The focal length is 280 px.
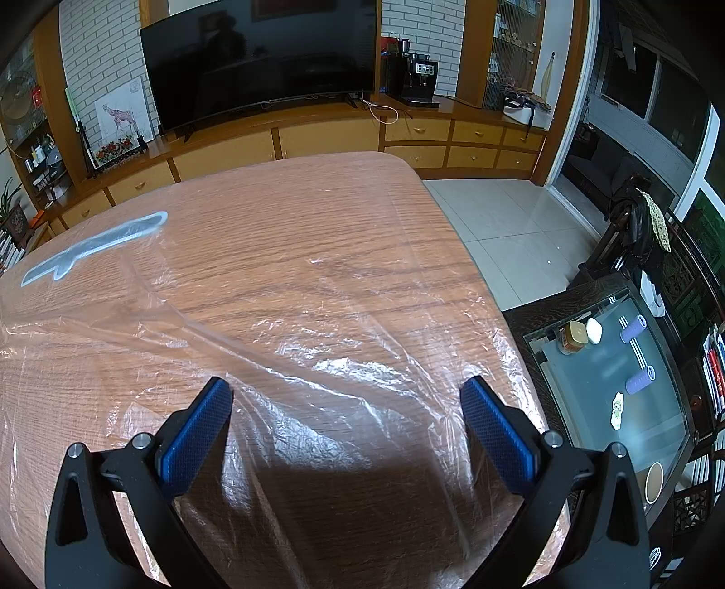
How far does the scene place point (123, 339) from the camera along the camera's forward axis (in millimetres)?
124

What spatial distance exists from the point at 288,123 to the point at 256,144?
0.197 m

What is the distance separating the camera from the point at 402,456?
0.099 m

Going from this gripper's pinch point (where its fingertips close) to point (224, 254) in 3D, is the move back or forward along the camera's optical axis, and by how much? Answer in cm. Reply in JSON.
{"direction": "forward", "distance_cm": 3.2}

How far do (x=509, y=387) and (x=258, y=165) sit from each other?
26.6 centimetres

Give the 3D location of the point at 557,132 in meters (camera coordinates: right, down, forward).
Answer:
(1.598, -1.334, 1.388)

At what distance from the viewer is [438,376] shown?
11.9cm

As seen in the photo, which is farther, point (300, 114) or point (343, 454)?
point (300, 114)

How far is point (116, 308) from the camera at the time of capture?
0.137 m

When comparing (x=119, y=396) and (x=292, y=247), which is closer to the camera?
(x=119, y=396)

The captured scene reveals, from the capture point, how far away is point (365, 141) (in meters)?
1.365

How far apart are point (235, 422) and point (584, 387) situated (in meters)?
0.557

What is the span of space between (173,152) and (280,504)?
1583 millimetres

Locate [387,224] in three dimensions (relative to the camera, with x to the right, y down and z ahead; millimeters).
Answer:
(24, -53, 178)

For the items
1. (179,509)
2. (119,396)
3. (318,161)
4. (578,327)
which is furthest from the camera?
(578,327)

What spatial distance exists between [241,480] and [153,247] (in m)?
0.174

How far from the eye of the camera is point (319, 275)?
0.497 ft

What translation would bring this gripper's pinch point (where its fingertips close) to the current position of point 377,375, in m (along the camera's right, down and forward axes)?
(0.010, -0.006, -0.010)

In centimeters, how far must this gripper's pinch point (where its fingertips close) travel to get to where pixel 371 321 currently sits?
3.1

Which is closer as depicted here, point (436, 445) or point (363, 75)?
point (436, 445)

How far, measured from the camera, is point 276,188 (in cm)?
20.5

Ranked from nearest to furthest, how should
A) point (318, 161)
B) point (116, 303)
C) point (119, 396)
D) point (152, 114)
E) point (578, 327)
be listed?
1. point (119, 396)
2. point (116, 303)
3. point (318, 161)
4. point (578, 327)
5. point (152, 114)

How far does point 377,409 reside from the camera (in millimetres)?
110

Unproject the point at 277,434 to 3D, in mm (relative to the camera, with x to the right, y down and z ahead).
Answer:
(-30, 53, 103)

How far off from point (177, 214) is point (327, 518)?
9.15 inches

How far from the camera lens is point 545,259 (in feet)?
4.170

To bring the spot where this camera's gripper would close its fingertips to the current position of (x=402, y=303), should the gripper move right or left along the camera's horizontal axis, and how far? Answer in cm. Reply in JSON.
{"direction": "right", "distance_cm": 2.5}
